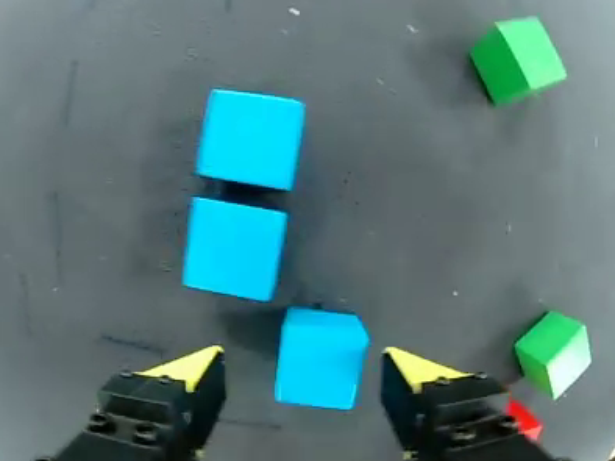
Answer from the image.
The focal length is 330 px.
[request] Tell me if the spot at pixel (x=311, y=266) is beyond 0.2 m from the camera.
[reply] no
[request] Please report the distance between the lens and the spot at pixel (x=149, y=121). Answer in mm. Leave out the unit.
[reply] 129
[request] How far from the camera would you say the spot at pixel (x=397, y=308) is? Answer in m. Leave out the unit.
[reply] 0.138
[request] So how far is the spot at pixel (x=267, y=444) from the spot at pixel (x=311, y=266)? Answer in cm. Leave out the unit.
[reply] 9.8
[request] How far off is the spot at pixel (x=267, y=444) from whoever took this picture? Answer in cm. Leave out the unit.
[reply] 14.3
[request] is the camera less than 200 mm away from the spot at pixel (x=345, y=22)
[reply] yes
